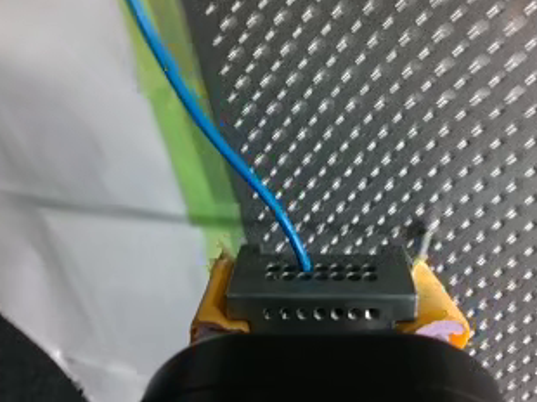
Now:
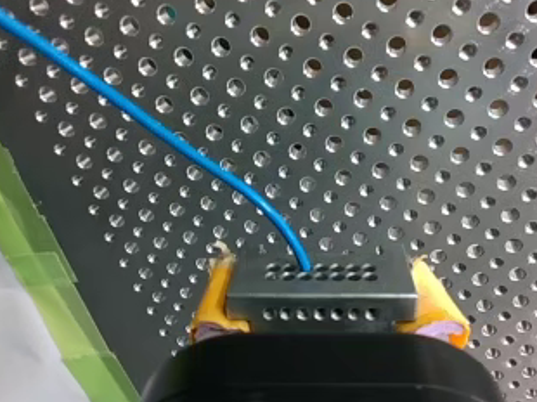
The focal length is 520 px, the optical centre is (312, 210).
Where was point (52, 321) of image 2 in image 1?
out of view
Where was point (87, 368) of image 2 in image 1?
out of view
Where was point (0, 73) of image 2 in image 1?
hidden
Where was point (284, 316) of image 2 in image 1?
moved
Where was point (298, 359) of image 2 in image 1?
on the gripper
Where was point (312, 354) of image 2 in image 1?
on the gripper
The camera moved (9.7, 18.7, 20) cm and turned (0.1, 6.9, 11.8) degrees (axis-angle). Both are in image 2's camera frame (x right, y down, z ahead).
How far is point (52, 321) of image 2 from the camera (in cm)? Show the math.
Same point in image 1: out of view, so can't triangulate
Depth by eye ≈ 36.9 cm
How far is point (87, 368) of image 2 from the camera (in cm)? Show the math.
Same point in image 1: out of view, so can't triangulate
Depth by eye ≈ 39.0 cm
